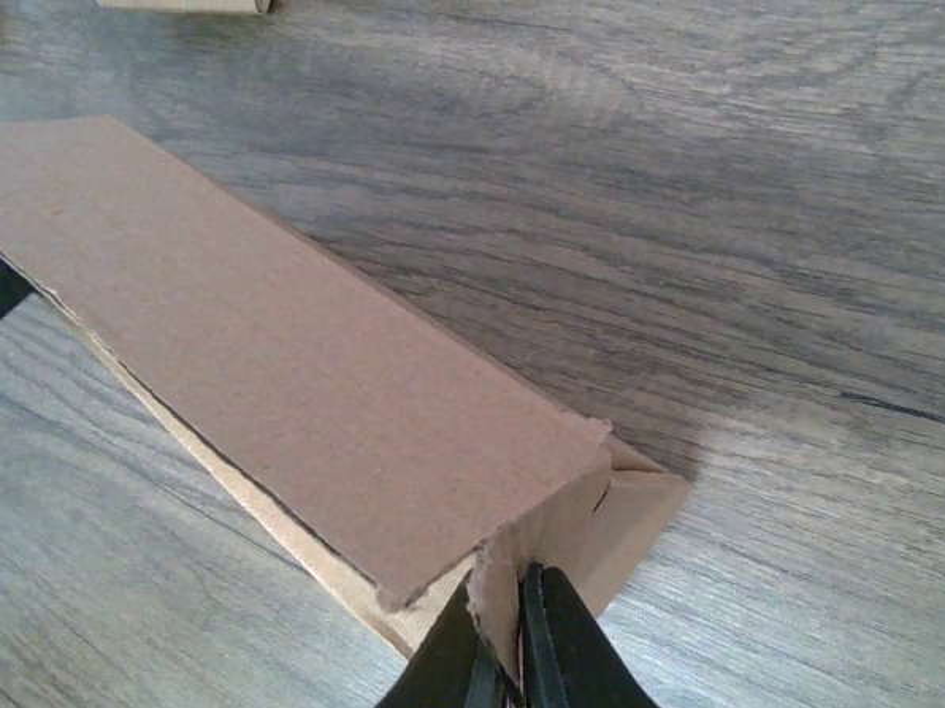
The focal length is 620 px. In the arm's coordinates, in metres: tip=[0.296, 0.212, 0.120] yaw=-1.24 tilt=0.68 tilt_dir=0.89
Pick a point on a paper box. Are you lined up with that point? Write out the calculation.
Paper box: at (400, 460)
Going straight down, the gripper lands at: (642, 533)
Offset right in the image ≈ -0.015 m
Offset up in the image ≈ 0.022 m
Image right, in the arm's axes = (cos(yaw), sin(yaw)) = (cos(-1.24), sin(-1.24)) = (0.325, -0.946)
Image up, in the arm's axes = (-sin(yaw), cos(yaw)) = (0.946, 0.325)
Move = offset right * image right + offset up * image up = -0.015 * (0.325, -0.946) + 0.022 * (0.946, 0.325) = (0.016, 0.021) m
Target = tip + move = (0.296, 0.212) + (0.016, 0.021) = (0.312, 0.233) m
Distance to move = sqrt(0.016^2 + 0.021^2) = 0.026 m
Lined up (within 0.02 m)? 0.026 >= 0.02, so no
